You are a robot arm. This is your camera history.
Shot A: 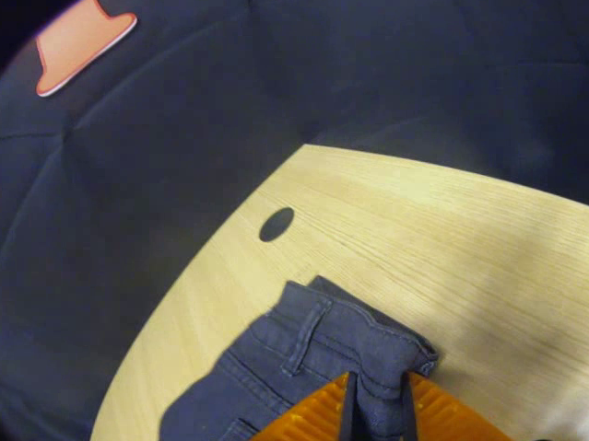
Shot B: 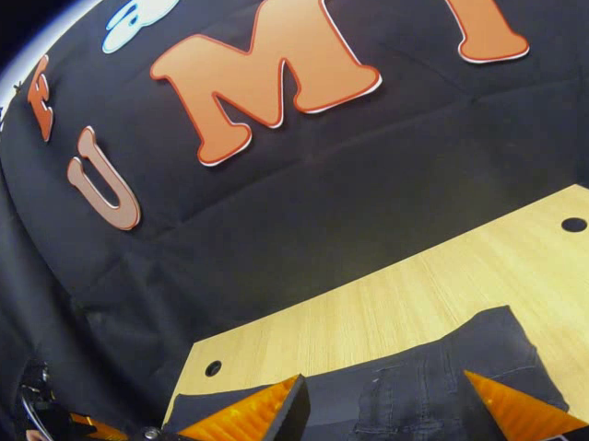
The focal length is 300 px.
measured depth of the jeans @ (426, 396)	25.3 cm
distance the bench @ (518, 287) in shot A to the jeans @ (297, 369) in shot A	15.5 cm
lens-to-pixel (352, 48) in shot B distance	39.5 cm
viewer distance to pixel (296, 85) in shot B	43.7 cm
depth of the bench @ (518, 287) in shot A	13.3 cm
